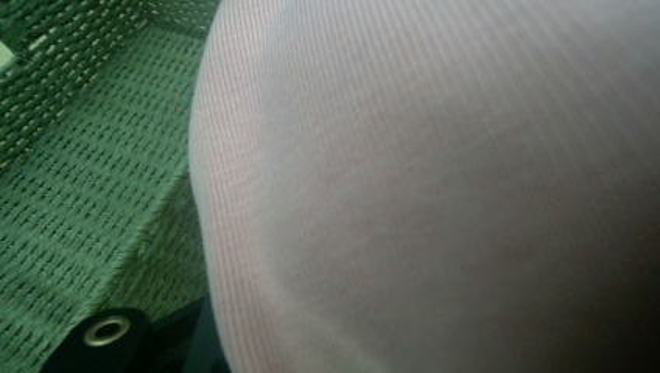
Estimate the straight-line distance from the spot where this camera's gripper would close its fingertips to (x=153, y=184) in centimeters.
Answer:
25.3

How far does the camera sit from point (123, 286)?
5.93 inches

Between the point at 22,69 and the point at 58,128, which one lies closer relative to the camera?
the point at 22,69

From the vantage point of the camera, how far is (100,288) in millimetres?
141

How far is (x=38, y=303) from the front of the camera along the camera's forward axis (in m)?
0.260

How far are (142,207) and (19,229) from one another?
10.9 centimetres

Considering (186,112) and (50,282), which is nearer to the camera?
(50,282)

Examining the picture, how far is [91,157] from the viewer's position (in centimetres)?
32.3

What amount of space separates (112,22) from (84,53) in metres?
0.048

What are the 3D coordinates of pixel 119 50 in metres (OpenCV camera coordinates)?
(-0.242, -0.158, 0.387)

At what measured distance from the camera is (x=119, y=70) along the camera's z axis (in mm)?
377

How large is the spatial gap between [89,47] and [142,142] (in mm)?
128

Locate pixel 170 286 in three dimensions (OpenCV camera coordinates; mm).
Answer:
(-88, 55, 187)

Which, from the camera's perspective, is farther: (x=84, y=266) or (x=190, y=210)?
(x=84, y=266)

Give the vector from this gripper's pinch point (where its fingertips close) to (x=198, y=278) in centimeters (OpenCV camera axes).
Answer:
(-9.1, 5.0, 10.1)

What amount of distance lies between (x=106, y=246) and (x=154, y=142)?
0.105 metres

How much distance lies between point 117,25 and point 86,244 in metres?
0.249

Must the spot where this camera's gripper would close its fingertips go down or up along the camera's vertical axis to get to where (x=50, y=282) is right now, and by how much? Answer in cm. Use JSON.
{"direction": "down", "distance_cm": 6.7}

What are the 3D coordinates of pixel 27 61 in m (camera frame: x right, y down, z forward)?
(-0.274, -0.115, 0.305)

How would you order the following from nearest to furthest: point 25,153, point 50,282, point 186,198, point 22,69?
point 186,198 < point 50,282 < point 22,69 < point 25,153

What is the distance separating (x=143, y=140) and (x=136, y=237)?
211 millimetres

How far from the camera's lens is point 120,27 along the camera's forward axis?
0.377 m

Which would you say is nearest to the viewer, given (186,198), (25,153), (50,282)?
(186,198)

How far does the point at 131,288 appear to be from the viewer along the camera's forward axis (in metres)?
0.156

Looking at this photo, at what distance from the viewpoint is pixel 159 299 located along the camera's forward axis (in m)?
0.180

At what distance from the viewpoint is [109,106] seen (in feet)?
1.153
